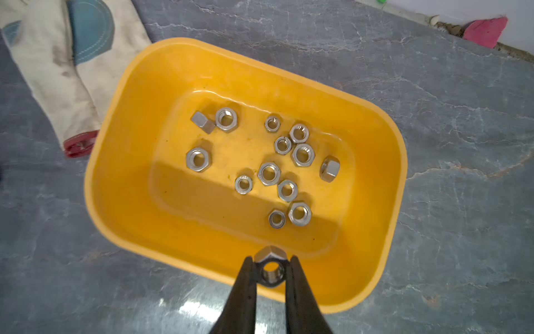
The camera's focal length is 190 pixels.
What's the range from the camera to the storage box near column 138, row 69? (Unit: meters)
0.157m
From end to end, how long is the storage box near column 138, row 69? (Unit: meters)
0.248m
